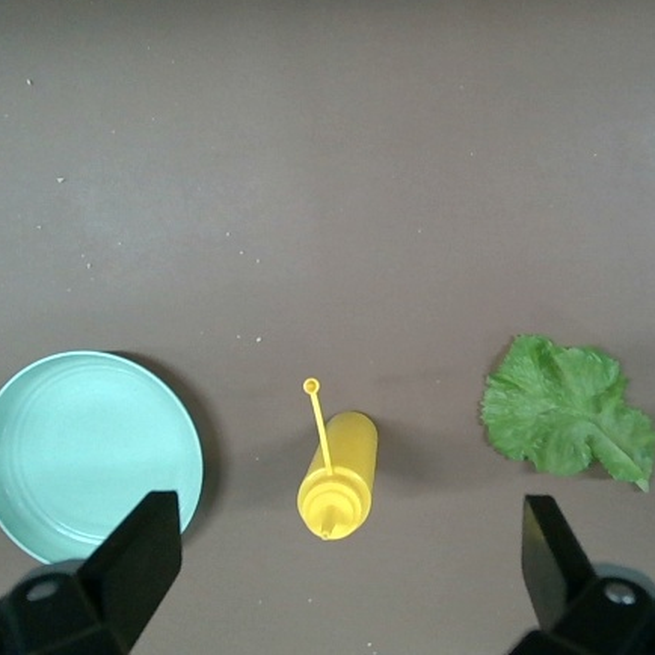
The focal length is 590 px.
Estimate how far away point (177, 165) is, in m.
0.504
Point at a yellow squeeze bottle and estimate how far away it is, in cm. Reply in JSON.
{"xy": [337, 485], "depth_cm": 36.6}
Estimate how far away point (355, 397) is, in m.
0.513
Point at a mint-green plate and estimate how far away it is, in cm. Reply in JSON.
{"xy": [85, 432], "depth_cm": 52.0}
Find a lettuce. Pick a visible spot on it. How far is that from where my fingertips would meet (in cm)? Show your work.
Where the fingertips would meet: at (357, 507), depth ≈ 16.4 cm
Lettuce: at (559, 414), depth ≈ 49.6 cm
Forward = object depth - fingertip depth = 49.6 - 16.4 = 33.2 cm
Right of the fingertips ≈ 14.9 cm
Down from the fingertips ≈ 4.2 cm
Total distance = √(forward² + right² + down²) = √(33.2² + 14.9² + 4.2²) = 36.6 cm
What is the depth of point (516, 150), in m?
0.492
